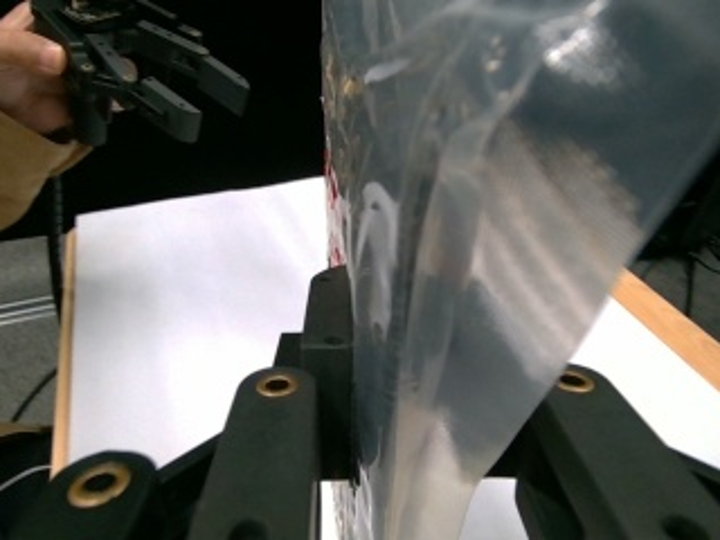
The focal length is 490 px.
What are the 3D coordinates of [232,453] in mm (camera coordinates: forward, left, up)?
(58, 15, -22)

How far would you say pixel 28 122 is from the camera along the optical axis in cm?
35.3

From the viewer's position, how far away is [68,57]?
29.7 centimetres

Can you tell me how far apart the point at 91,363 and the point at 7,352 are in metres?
1.099

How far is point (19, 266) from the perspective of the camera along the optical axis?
149.8 cm

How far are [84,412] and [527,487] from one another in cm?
38.9

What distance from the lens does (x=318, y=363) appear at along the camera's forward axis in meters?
0.079

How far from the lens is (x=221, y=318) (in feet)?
1.480

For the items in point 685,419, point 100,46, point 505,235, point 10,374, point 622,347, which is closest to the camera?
point 505,235

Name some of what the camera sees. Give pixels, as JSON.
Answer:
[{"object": "film", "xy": [462, 280]}]

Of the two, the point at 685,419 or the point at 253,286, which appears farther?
the point at 253,286

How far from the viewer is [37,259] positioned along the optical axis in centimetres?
152.1

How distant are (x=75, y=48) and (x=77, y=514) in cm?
32.5

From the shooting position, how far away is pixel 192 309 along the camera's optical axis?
458mm

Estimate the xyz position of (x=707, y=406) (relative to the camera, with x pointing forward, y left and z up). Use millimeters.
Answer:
(402, -285, -112)

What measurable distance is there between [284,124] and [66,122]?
33.99 inches

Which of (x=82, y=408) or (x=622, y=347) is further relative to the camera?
(x=622, y=347)

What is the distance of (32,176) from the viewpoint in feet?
1.242
